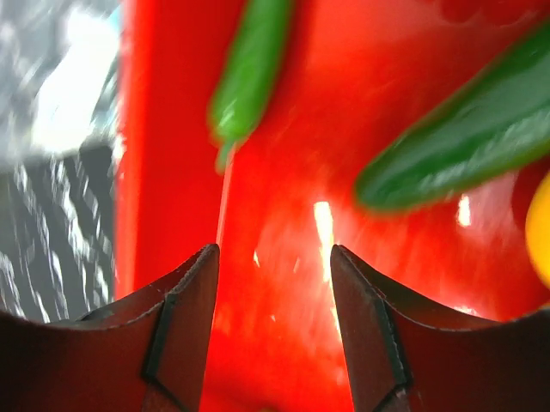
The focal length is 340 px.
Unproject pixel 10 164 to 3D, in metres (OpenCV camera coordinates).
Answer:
(-0.291, -0.049, 0.362)

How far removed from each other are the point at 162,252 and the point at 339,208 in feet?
0.362

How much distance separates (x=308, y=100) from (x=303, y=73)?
0.053 feet

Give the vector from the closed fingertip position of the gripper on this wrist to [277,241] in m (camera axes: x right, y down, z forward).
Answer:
(0.001, 0.002, 0.082)

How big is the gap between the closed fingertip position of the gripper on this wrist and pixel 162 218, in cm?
8.0

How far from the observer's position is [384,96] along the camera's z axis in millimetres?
181

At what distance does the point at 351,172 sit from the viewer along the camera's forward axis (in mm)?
198

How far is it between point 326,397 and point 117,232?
227mm

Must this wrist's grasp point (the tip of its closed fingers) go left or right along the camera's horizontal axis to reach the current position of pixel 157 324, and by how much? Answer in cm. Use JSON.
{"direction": "left", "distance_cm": 2.5}

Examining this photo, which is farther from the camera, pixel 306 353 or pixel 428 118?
pixel 306 353

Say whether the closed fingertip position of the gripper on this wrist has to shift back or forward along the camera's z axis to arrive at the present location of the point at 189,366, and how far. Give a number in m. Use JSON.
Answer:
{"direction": "back", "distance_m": 0.051}

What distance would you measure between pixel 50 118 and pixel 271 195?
0.535ft

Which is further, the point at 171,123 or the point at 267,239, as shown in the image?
the point at 267,239

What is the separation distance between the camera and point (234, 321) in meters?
0.262

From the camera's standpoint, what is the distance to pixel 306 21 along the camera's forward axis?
0.192 metres

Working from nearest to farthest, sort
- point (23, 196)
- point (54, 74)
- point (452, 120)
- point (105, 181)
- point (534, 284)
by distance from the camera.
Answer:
point (452, 120) → point (534, 284) → point (54, 74) → point (105, 181) → point (23, 196)

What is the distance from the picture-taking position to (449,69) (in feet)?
0.544

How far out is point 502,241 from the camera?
17.2 cm

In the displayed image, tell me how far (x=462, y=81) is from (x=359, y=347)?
14.0cm

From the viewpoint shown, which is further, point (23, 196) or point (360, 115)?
point (23, 196)

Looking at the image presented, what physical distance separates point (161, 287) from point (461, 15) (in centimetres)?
17.8

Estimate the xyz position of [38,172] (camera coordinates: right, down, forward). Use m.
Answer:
(-0.248, -0.039, 0.343)

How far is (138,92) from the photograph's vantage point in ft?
0.529

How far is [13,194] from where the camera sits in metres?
0.371

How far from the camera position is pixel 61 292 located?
37.0 centimetres

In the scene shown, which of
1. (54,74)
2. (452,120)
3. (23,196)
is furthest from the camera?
(23,196)

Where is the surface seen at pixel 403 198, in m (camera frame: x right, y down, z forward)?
(0.062, -0.005, 0.167)
